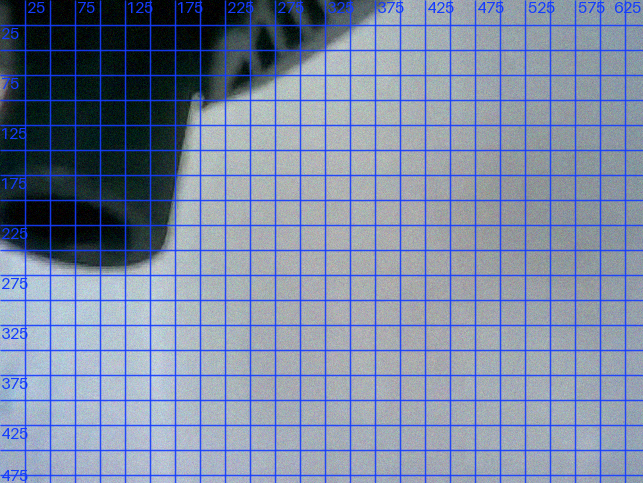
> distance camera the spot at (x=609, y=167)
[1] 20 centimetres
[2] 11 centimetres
1
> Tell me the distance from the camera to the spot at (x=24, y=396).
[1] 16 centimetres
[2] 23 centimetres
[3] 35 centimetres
2
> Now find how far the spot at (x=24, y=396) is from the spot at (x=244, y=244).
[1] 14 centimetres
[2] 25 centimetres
1
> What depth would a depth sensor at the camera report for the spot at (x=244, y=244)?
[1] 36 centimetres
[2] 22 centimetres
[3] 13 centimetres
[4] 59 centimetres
2
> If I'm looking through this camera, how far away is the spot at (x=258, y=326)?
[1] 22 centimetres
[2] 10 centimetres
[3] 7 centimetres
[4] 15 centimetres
1
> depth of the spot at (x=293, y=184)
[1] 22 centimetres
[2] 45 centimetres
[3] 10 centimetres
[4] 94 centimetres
1
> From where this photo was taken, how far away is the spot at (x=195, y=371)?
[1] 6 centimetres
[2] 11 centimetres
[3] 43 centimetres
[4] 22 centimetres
4
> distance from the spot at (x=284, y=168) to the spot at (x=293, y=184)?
1 centimetre
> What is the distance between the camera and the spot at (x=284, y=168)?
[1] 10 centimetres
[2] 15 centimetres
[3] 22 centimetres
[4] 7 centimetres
3
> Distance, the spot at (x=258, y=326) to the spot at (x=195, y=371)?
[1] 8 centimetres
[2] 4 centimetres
2
